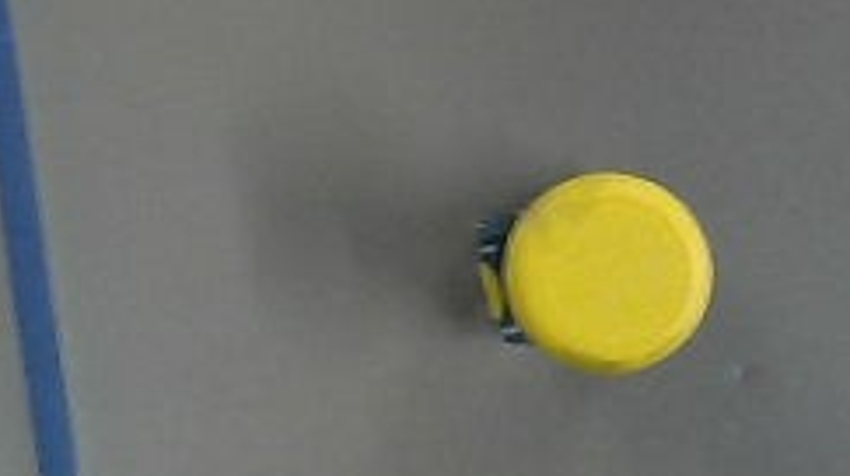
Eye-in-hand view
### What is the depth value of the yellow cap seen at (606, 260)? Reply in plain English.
The yellow cap seen at (606, 260) is at a depth of 12.1 inches.

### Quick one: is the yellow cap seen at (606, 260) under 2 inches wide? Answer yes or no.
Yes

